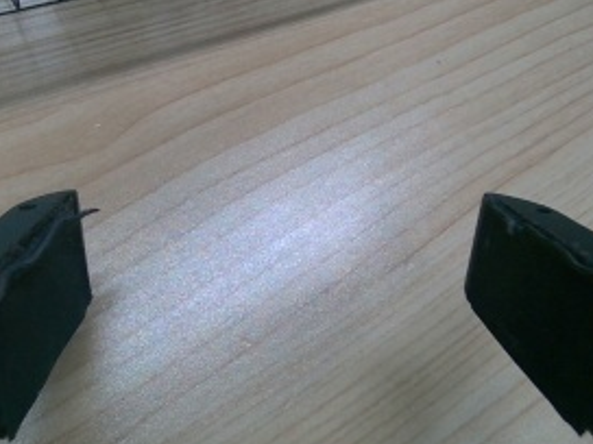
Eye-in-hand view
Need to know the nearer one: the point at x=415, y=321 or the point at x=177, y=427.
The point at x=177, y=427.
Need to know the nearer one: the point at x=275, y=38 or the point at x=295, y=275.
The point at x=295, y=275.
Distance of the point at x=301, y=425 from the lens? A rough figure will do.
11 cm from the camera.
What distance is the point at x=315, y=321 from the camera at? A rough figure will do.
It's about 12 cm away.
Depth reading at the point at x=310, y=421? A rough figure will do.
Around 11 cm.
